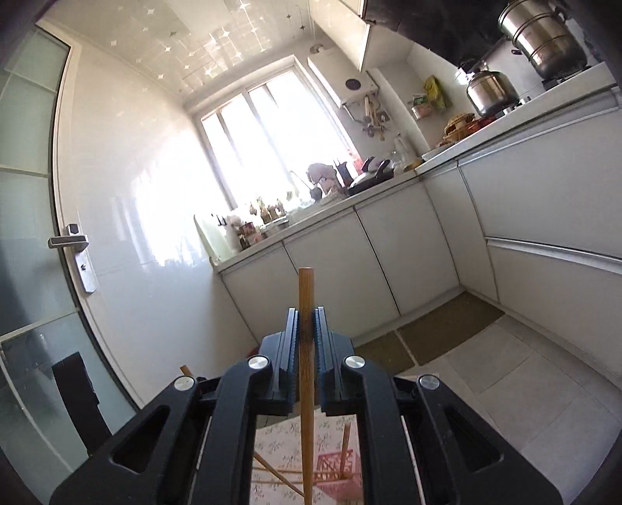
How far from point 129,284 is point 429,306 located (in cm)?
143.3

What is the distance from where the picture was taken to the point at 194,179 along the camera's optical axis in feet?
4.74

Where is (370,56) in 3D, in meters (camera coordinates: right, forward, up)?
(0.406, 1.086, 1.276)

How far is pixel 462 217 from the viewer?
88.5 cm

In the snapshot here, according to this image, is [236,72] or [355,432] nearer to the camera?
[355,432]

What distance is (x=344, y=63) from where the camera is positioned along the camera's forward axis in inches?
54.37

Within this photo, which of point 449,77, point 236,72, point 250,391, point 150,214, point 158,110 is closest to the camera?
point 250,391

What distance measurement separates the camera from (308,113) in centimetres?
176.6

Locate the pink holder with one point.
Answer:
(334, 471)

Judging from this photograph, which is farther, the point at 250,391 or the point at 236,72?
the point at 236,72

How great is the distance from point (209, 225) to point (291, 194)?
27.51 inches

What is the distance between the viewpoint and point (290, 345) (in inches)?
3.64

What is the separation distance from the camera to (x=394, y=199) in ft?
3.76

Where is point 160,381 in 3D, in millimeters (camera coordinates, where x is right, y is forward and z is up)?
(-458, 576, -390)

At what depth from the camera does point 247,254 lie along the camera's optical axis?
4.042 feet

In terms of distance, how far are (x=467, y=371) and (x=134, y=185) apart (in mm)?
1568

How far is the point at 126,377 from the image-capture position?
0.38m

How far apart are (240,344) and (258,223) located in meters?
0.98
